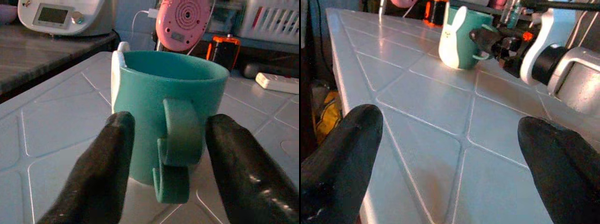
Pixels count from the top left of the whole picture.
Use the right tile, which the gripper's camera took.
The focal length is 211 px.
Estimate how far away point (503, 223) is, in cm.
13.4
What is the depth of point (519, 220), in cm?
13.8
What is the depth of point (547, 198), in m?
0.077
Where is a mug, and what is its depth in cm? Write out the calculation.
Location: (462, 36)
Endpoints: (454, 68), (469, 9)
Size in the image = sqrt((469 - 454)**2 + (68 - 9)**2) = 61 px
True size ~ 9.6 cm
Depth = focal length * true size / size in the image = 211 * 9.6 / 61 = 33.2 cm
